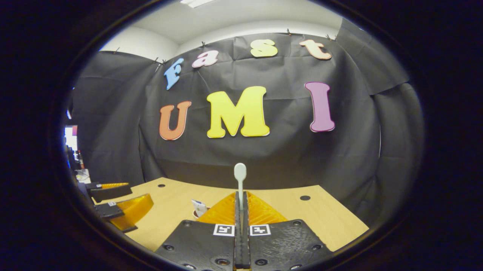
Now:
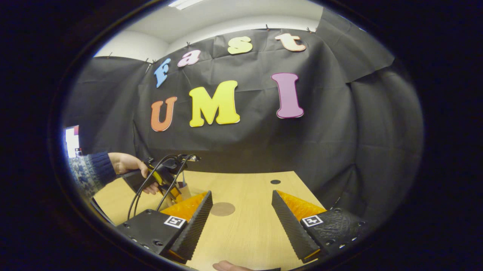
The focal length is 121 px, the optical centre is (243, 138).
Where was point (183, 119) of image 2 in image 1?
[200, 127]
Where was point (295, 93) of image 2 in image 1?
[327, 105]
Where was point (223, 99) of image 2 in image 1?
[249, 108]
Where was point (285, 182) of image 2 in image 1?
[316, 198]
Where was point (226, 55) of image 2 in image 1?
[249, 58]
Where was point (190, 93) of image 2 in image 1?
[208, 98]
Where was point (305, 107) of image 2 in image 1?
[335, 119]
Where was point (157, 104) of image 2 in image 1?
[168, 108]
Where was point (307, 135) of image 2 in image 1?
[337, 149]
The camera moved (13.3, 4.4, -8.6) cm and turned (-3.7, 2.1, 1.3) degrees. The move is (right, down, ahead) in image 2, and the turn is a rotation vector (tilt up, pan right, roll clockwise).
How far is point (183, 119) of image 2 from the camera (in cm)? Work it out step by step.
Same point in image 1: (200, 127)
Lens distortion: too large to triangulate
Estimated depth ≈ 79.7 cm
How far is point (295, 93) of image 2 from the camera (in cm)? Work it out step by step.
Same point in image 1: (327, 105)
Lens distortion: too large to triangulate
Estimated depth ≈ 59.8 cm
